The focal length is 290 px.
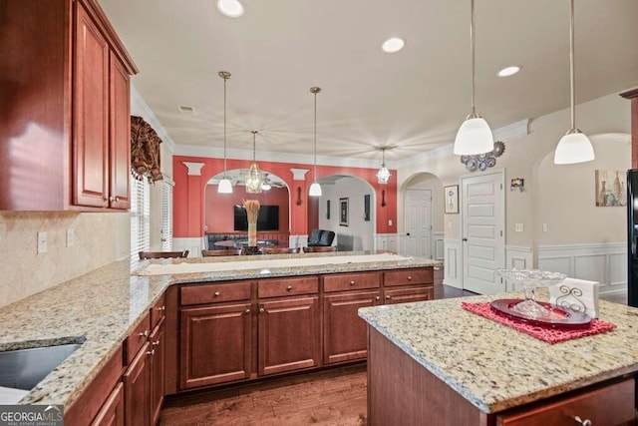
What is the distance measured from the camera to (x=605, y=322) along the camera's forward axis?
125cm

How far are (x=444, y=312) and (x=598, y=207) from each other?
527 cm

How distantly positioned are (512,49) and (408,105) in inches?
50.9

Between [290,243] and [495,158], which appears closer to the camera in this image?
[495,158]

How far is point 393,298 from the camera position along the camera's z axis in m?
2.62

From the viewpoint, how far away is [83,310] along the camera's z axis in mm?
1365

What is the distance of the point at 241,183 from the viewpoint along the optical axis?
9.79m

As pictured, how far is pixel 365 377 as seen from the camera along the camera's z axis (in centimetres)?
248

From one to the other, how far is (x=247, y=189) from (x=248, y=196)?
560cm

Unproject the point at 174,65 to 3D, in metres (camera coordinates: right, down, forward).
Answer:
(-1.29, -1.32, 2.63)

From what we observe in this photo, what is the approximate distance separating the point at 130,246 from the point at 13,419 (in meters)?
2.65

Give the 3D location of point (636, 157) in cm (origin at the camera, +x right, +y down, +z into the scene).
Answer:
(273, -48, 252)

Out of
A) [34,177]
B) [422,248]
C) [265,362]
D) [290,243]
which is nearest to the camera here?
[34,177]

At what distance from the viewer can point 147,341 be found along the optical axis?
5.09ft

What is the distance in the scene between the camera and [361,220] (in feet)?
27.6

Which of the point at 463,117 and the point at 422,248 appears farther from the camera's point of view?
the point at 422,248

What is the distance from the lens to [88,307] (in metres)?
1.41

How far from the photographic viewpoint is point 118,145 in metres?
1.81

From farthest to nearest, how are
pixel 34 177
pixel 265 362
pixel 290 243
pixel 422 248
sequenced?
1. pixel 422 248
2. pixel 290 243
3. pixel 265 362
4. pixel 34 177

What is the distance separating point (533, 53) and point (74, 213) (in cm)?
368

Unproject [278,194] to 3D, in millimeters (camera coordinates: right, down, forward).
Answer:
(-1468, -689, 10664)

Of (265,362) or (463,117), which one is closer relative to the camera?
(265,362)

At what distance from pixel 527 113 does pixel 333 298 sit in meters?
3.57
